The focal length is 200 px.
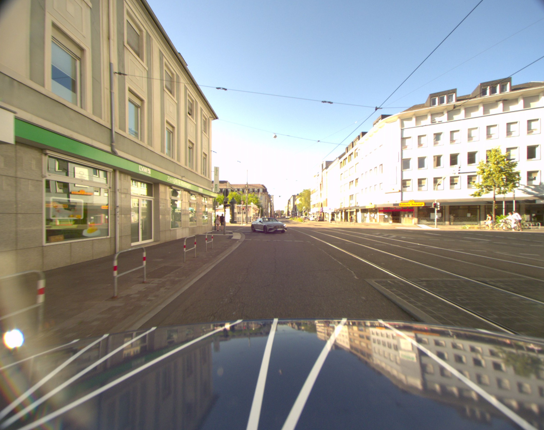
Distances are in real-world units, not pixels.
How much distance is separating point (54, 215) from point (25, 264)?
1793 mm

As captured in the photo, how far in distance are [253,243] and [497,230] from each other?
24580mm

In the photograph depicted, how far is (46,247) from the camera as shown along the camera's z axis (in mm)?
5817

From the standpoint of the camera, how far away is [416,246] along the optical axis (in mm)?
10042

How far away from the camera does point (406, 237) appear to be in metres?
13.7

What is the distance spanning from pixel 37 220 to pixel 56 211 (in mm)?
1175

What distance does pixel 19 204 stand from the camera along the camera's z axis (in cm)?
510

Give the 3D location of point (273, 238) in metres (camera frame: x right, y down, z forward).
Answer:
(0.12, 1.68, 14.64)

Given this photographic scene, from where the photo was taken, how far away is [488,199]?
82.9ft

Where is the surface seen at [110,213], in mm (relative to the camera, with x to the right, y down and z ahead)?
(-6058, -29, 7757)

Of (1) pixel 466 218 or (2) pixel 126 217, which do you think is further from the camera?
(1) pixel 466 218

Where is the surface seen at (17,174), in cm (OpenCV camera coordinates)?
(-616, -98, 508)

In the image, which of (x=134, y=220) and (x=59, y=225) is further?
(x=134, y=220)

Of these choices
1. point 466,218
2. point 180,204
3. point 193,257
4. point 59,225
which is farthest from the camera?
point 466,218

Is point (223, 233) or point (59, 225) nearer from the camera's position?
point (59, 225)

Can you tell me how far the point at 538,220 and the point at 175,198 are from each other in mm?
40231

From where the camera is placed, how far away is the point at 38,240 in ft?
18.0

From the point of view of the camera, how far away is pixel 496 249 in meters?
9.26

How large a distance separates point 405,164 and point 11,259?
1555 inches

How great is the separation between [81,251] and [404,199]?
34.2m

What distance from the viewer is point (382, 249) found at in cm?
917

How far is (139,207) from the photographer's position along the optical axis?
9.90m

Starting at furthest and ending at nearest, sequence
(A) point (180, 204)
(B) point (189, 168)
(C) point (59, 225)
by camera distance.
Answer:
(B) point (189, 168)
(A) point (180, 204)
(C) point (59, 225)
